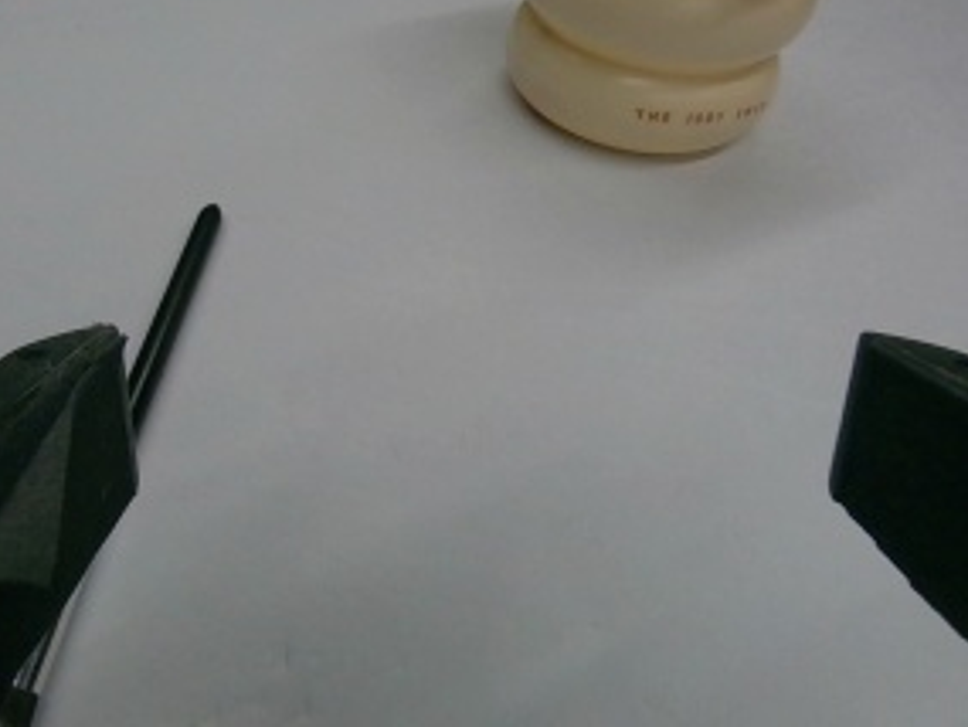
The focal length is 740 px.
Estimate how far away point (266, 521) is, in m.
0.164
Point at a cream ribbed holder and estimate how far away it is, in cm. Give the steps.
Position in the image: (667, 5)
Endpoints: (514, 32), (796, 32)
Size in the image = 796 − 514 = 282 px
True size ≈ 9.4 cm
Depth = focal length × true size / size in the image = 740 × 9.4 / 282 = 24.7 cm
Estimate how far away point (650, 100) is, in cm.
24.7
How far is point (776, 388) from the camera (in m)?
0.200
